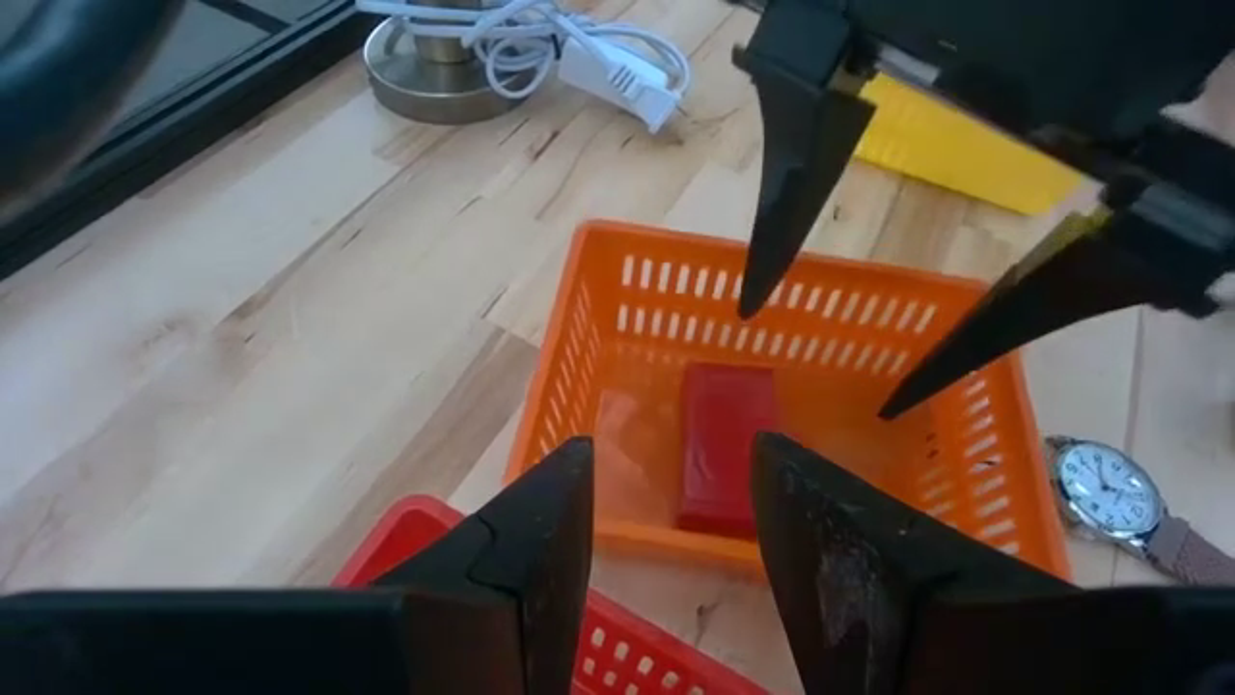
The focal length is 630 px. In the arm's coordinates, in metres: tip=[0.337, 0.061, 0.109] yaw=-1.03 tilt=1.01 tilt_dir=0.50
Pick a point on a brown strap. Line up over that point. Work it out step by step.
Brown strap: pixel (1185, 556)
Where the gripper would land: (636, 635)
Gap right in the picture ≈ 0.200 m
Gap up in the picture ≈ 0.026 m
Picture right, in the arm's axes = (cos(yaw), sin(yaw)) = (cos(-1.03), sin(-1.03)) = (0.515, -0.857)
Picture up, in the arm's axes = (-sin(yaw), cos(yaw)) = (0.857, 0.515)
Move = gap right × picture right + gap up × picture up = 0.200 × (0.515, -0.857) + 0.026 × (0.857, 0.515) = (0.125, -0.158) m
New position = tip + move = (0.337, 0.061) + (0.125, -0.158) = (0.462, -0.097) m
Length of the move = √(0.125² + (-0.158)²) = 0.201 m
Lined up to begin with (within 0.02 m)? 0.201 ≥ 0.02, so no
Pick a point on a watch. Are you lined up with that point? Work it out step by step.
Watch: pixel (1112, 504)
Where the gripper would land: (636, 635)
Gap right in the picture ≈ 0.178 m
Gap up in the picture ≈ 0.045 m
Picture right, in the arm's axes = (cos(yaw), sin(yaw)) = (cos(-1.03), sin(-1.03)) = (0.515, -0.857)
Picture up, in the arm's axes = (-sin(yaw), cos(yaw)) = (0.857, 0.515)
Move = gap right × picture right + gap up × picture up = 0.178 × (0.515, -0.857) + 0.045 × (0.857, 0.515) = (0.130, -0.129) m
New position = tip + move = (0.337, 0.061) + (0.130, -0.129) = (0.467, -0.068) m
Length of the move = √(0.130² + (-0.129)²) = 0.183 m
Lined up (within 0.02 m)? 0.183 ≥ 0.02, so no
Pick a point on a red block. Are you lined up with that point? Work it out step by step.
Red block: pixel (726, 392)
Where the gripper would land: (636, 635)
Gap right in the picture ≈ 0.035 m
Gap up in the picture ≈ 0.081 m
Picture right, in the arm's axes = (cos(yaw), sin(yaw)) = (cos(-1.03), sin(-1.03)) = (0.515, -0.857)
Picture up, in the arm's axes = (-sin(yaw), cos(yaw)) = (0.857, 0.515)
Move = gap right × picture right + gap up × picture up = 0.035 × (0.515, -0.857) + 0.081 × (0.857, 0.515) = (0.087, 0.012) m
New position = tip + move = (0.337, 0.061) + (0.087, 0.012) = (0.424, 0.073) m
Length of the move = √(0.087² + 0.012²) = 0.088 m
Lined up (within 0.02 m)? 0.088 ≥ 0.02, so no
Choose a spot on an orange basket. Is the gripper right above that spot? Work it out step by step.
Orange basket: pixel (855, 317)
Where the gripper would land: (636, 635)
Gap right in the picture ≈ 0.084 m
Gap up in the picture ≈ 0.105 m
Picture right, in the arm's axes = (cos(yaw), sin(yaw)) = (cos(-1.03), sin(-1.03)) = (0.515, -0.857)
Picture up, in the arm's axes = (-sin(yaw), cos(yaw)) = (0.857, 0.515)
Move = gap right × picture right + gap up × picture up = 0.084 × (0.515, -0.857) + 0.105 × (0.857, 0.515) = (0.133, -0.018) m
New position = tip + move = (0.337, 0.061) + (0.133, -0.018) = (0.470, 0.043) m
Length of the move = √(0.133² + (-0.018)²) = 0.134 m
Lined up (within 0.02 m)? 0.134 ≥ 0.02, so no
